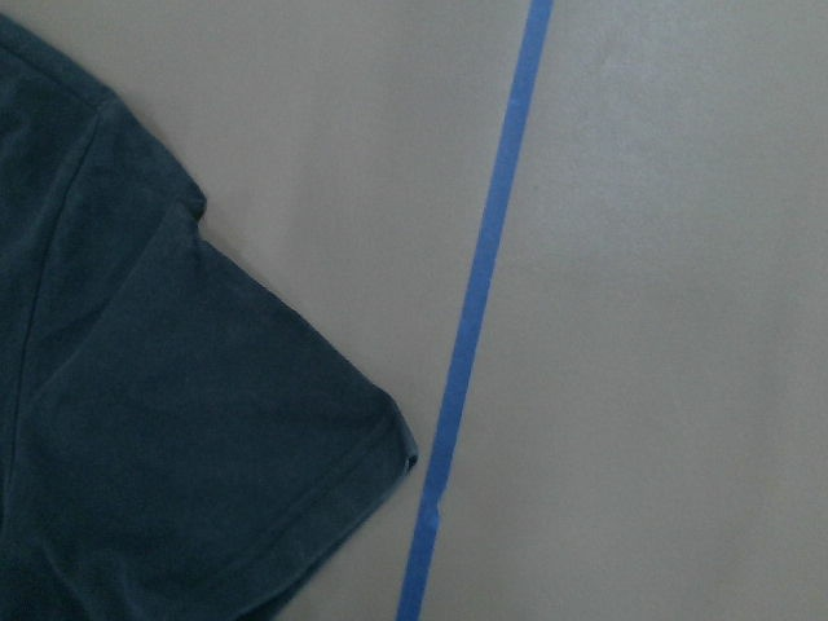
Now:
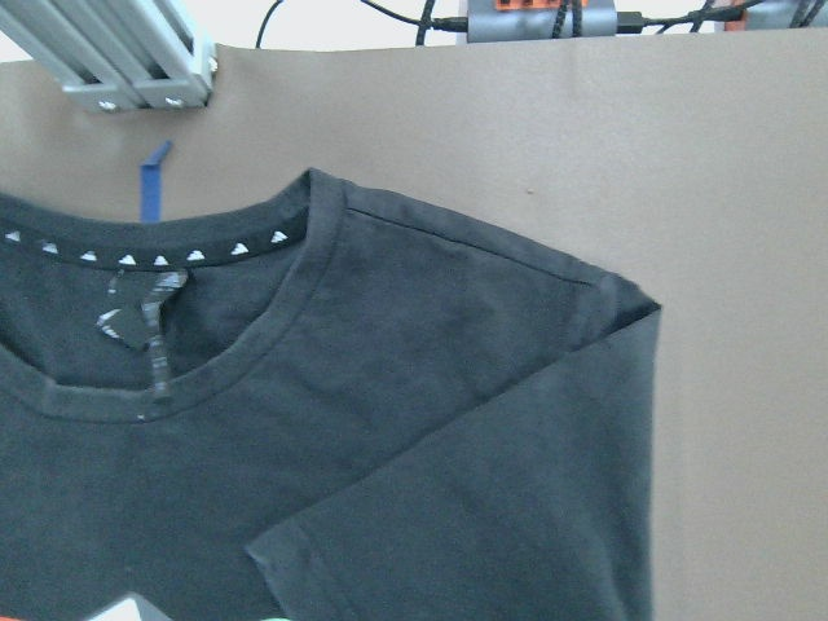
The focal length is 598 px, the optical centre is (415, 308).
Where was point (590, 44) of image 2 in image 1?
out of view
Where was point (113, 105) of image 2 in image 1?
out of view
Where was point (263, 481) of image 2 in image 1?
out of view
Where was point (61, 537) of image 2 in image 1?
out of view
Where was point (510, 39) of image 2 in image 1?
out of view
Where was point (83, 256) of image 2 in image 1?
out of view
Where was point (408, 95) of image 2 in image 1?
out of view
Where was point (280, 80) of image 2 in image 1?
out of view
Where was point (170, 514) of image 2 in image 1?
out of view
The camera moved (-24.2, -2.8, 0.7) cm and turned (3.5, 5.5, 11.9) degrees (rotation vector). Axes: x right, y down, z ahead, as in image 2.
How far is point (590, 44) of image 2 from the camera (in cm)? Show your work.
In image 1: out of view, so can't triangulate
Depth by eye ≈ 29.7 cm
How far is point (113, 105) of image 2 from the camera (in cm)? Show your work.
In image 1: out of view, so can't triangulate
Depth by eye ≈ 30.0 cm
